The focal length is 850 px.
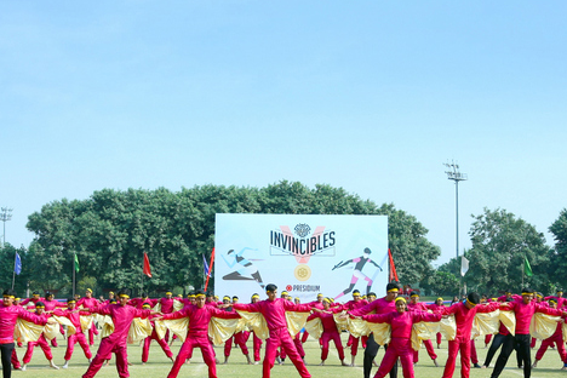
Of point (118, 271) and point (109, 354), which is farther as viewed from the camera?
point (118, 271)

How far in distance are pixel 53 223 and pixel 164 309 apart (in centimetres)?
5825

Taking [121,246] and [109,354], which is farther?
[121,246]

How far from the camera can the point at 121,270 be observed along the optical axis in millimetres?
66858

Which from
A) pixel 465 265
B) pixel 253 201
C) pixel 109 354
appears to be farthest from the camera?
pixel 253 201

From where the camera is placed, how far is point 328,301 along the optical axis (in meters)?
20.0

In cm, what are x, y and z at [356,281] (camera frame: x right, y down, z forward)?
(372, 474, 4321)

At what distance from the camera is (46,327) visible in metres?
17.5

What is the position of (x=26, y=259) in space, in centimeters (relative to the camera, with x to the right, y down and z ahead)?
(-2293, 636, 7541)

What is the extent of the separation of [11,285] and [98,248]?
1204cm

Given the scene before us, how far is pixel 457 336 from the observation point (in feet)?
54.9

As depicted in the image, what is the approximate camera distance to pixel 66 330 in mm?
20146

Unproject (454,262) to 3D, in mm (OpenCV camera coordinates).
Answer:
(15734, 6789, 78328)

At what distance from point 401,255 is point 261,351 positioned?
45180 millimetres

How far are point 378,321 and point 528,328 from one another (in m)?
3.78

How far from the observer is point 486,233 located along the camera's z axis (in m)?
79.0

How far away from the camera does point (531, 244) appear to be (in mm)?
76620

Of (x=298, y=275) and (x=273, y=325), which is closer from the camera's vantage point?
(x=273, y=325)

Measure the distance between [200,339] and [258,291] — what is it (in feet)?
86.2

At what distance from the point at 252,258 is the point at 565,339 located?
23854 millimetres

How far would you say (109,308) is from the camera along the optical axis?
53.0 ft

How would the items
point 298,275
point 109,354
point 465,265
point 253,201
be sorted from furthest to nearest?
point 253,201 > point 465,265 > point 298,275 > point 109,354

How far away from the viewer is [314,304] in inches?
718
